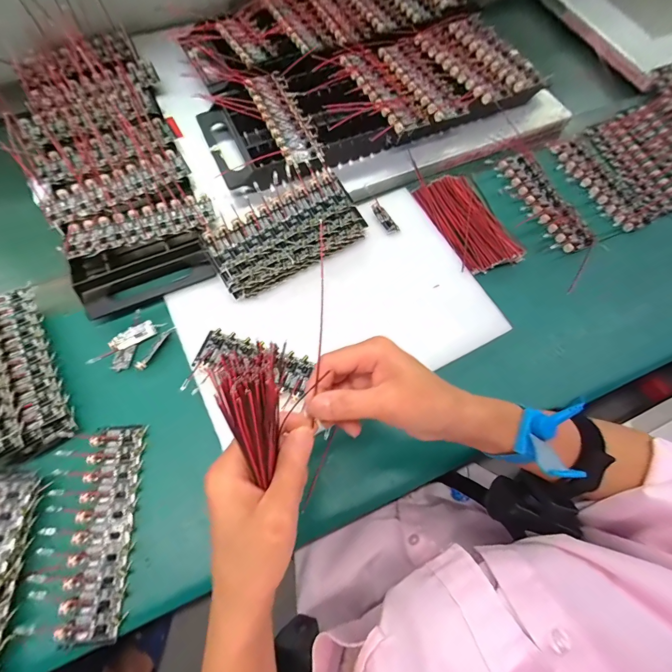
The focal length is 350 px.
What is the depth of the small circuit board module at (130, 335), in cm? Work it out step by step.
Edge pixels: (109, 347), (155, 325)
Actual size ≈ 5.2 cm
Size in pixels = √((155 − 109)² + (347 − 325)²) = 51 px
Depth = focal length × actual size / size in pixels = 350 × 5.2 / 51 = 35.7 cm
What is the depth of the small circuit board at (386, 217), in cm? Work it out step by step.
Edge pixels: (373, 202), (395, 232)
Actual size ≈ 4.5 cm
Size in pixels = √((395 − 373)² + (232 − 202)²) = 37 px
Depth = focal length × actual size / size in pixels = 350 × 4.5 / 37 = 42.6 cm
